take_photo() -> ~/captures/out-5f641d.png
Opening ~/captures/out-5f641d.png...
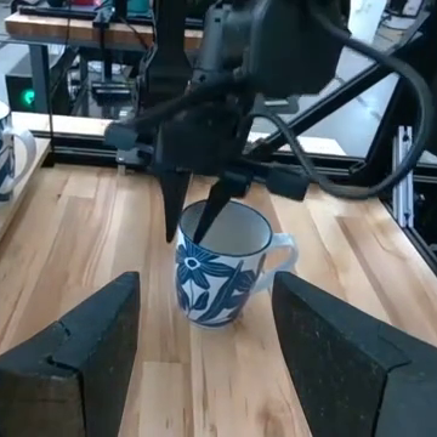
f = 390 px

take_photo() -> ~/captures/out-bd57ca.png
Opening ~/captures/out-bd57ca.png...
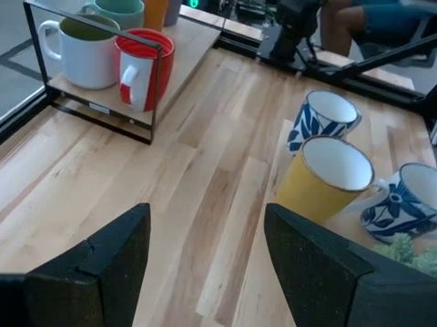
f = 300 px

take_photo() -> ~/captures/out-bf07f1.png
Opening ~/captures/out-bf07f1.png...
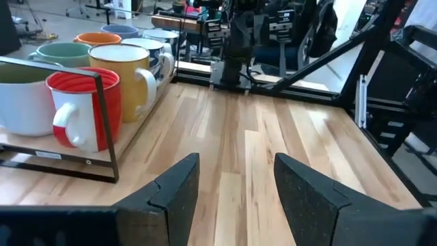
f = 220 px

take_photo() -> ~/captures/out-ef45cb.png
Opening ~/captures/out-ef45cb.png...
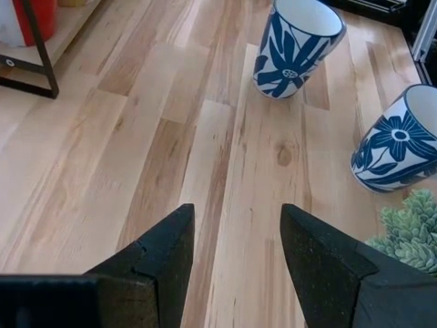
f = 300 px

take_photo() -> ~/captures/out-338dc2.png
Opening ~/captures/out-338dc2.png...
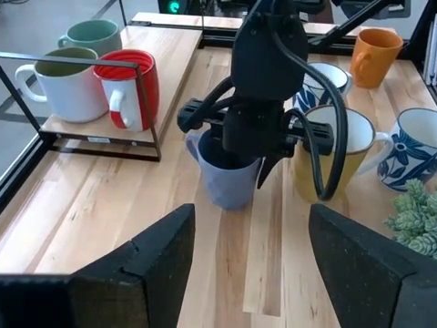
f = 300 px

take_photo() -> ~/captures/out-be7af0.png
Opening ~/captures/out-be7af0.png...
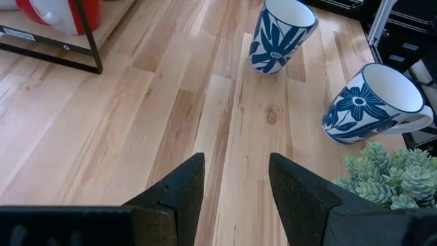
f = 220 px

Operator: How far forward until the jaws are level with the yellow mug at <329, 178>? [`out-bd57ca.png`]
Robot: 258 millimetres from the fingertips.
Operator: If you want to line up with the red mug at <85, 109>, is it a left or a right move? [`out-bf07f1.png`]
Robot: The answer is left.
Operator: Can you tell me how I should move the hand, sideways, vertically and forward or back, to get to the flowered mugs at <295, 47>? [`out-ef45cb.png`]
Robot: Move the gripper 79 millimetres right, 69 millimetres up and 258 millimetres forward.
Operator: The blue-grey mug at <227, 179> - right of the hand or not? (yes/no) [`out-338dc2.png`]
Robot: no
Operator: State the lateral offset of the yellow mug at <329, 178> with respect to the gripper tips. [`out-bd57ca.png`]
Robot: It's 176 millimetres right.
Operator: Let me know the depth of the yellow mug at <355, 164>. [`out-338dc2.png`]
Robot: I'd estimate 371 millimetres.
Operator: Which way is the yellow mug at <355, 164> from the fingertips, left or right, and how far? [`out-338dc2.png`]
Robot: 148 millimetres right, approximately.
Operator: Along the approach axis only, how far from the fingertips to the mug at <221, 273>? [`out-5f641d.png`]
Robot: 206 millimetres from the fingertips.
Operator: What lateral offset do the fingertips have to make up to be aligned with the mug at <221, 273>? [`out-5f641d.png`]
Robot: Probably 28 millimetres right.
